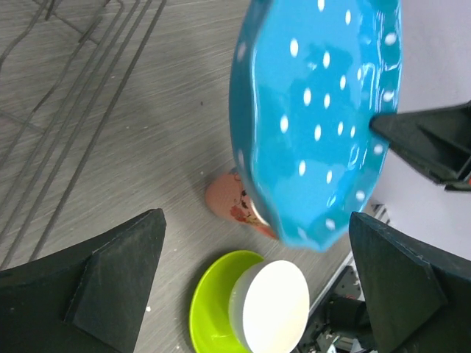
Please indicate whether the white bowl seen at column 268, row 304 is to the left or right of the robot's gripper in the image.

right

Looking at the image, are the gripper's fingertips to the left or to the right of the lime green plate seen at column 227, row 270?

right

